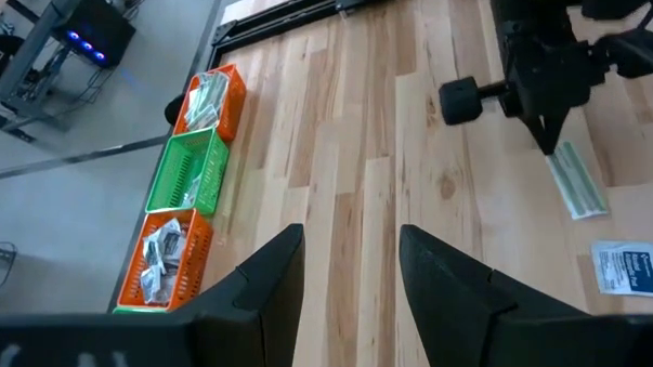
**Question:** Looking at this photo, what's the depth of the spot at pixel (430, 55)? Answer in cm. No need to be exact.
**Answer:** I'd say 54 cm.

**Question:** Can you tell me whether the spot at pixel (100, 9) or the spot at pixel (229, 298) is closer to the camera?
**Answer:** Going with the spot at pixel (229, 298).

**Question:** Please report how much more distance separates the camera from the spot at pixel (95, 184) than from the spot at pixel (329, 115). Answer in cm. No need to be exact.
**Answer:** Something like 184 cm.

